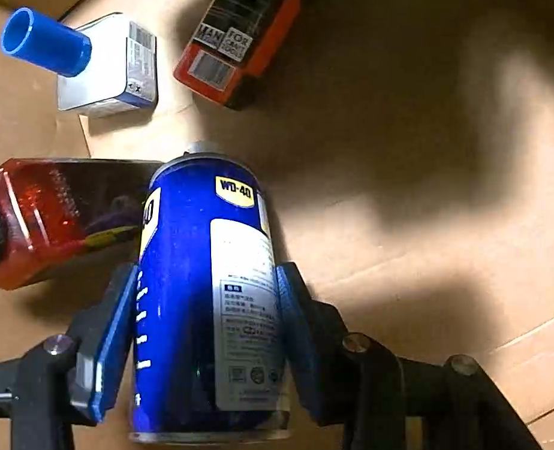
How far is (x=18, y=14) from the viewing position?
0.355 ft

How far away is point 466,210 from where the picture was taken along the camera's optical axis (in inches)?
6.37

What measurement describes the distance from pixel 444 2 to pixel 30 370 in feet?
0.701

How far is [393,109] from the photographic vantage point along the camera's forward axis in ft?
0.535

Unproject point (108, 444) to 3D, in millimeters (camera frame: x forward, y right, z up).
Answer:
(138, -71, -105)

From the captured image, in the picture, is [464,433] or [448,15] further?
[448,15]

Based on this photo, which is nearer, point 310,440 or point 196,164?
point 196,164

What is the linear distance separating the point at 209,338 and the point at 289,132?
115 mm

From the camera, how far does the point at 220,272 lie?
101mm

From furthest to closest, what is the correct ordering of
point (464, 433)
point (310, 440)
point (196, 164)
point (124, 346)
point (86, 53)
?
point (310, 440), point (86, 53), point (196, 164), point (124, 346), point (464, 433)

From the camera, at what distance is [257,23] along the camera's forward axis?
0.450 ft

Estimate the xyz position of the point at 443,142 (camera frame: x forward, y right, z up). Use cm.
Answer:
(16.0, 8.0, 3.6)

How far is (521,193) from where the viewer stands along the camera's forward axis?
0.154 m

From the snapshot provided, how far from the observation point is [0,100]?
0.454ft

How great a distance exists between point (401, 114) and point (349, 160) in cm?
3.4

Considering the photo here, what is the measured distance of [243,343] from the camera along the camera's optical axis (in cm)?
9.4

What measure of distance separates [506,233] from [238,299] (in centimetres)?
13.8

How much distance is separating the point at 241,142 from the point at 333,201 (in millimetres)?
54

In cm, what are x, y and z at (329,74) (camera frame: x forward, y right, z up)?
(16.7, 2.7, 7.1)

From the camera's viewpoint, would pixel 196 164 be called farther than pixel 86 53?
No

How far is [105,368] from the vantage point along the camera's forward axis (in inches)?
2.90

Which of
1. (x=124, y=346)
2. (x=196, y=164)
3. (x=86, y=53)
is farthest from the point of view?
(x=86, y=53)

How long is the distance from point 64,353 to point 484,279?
0.178m
